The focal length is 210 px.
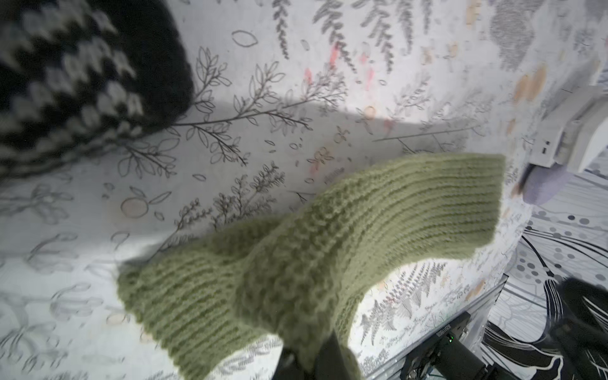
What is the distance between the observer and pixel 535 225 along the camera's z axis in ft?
1.70

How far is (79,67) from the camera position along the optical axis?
2.01 inches

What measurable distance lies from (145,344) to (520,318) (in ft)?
2.65

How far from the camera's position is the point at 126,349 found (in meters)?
0.11

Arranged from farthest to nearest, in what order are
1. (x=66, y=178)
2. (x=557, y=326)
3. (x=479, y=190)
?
(x=557, y=326) > (x=479, y=190) > (x=66, y=178)

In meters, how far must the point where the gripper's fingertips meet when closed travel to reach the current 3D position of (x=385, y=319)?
0.21

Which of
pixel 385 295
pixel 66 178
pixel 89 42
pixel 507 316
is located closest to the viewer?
pixel 89 42

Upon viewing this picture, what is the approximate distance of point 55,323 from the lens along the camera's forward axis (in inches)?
3.57

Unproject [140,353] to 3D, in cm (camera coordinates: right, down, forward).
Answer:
(-9.0, 8.2, 11.4)

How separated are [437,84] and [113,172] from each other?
0.20 meters

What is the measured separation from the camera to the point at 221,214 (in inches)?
4.37

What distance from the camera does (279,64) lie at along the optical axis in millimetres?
100

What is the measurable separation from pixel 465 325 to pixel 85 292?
60.6cm

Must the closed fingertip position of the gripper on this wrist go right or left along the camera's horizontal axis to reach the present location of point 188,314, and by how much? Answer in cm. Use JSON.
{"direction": "left", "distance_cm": 6.4}

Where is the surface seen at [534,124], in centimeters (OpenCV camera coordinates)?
(30.3, -8.3, 28.5)

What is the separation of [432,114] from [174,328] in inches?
8.56

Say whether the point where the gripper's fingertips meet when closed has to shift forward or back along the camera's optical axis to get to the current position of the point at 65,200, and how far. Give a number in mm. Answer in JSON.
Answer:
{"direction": "back", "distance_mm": 17}

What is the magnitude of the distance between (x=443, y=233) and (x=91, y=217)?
0.685ft

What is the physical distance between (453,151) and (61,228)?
268 mm

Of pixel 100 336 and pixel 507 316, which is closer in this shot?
pixel 100 336

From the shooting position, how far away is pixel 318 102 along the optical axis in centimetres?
11.7

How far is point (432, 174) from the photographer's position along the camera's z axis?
154 mm

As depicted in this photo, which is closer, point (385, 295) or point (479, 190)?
point (479, 190)

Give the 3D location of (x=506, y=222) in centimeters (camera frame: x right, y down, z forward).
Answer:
(35.0, 5.2, 37.4)

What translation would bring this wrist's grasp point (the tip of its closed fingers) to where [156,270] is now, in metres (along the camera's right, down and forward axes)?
(-0.071, -0.015, 0.006)

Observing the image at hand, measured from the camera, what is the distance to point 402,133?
0.16 metres
